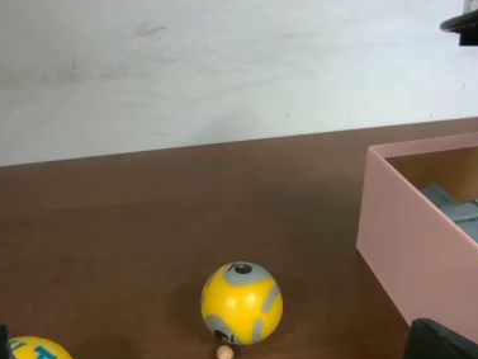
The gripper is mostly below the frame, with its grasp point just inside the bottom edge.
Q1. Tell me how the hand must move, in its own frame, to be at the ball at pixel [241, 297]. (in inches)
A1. right by 0.8, down by 4.1, forward by 5.6

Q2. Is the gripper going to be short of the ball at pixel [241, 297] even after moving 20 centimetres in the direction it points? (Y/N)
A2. N.

